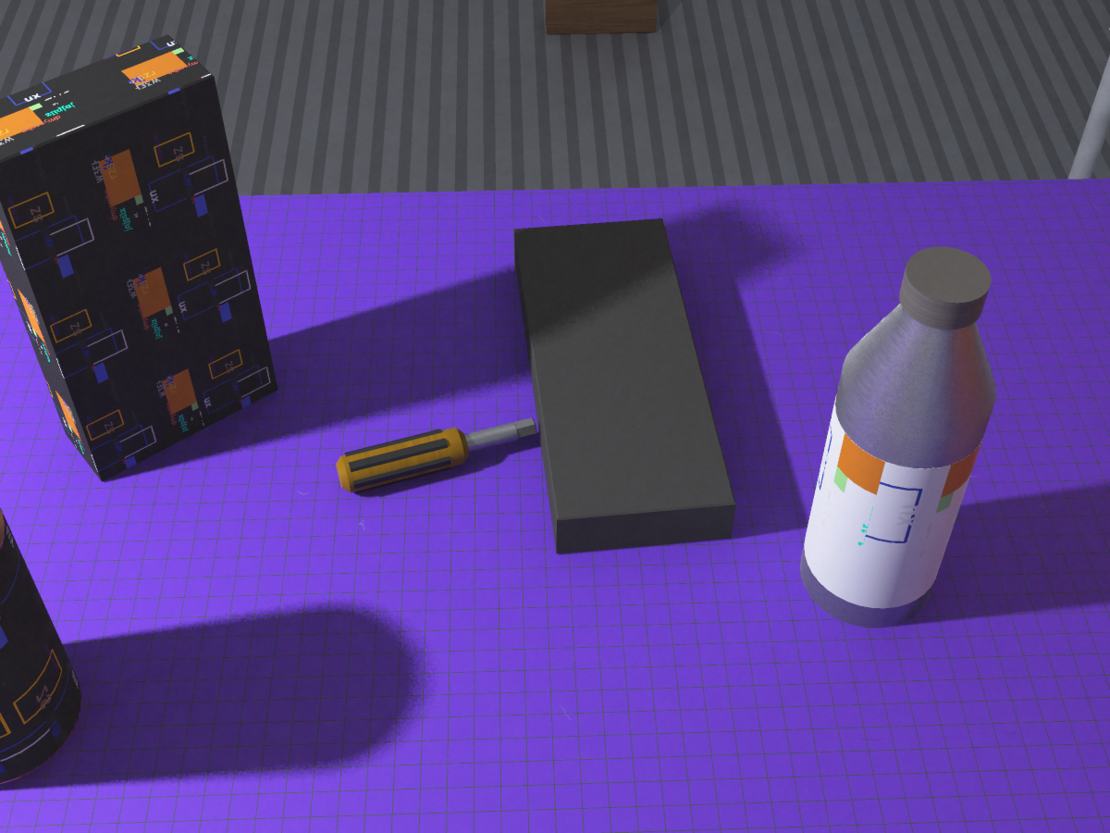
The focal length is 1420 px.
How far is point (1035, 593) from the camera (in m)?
0.631
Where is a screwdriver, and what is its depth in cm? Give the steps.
Location: (421, 454)
Edges: (339, 475), (535, 426)
Span in pixels = √((535 - 339)² + (475 - 426)²) = 202 px
Actual span ≈ 9.6 cm
Distance from the camera = focal length × actual span / span in pixels = 1420 × 9.6 / 202 = 67.5 cm
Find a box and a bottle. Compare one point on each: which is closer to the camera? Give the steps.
Box: pixel (619, 390), depth ≈ 67.8 cm
Bottle: pixel (901, 446), depth ≈ 53.3 cm
Compare the depths: 53.3 < 67.8
Answer: bottle
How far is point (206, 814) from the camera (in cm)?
55.8
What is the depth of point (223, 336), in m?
0.666
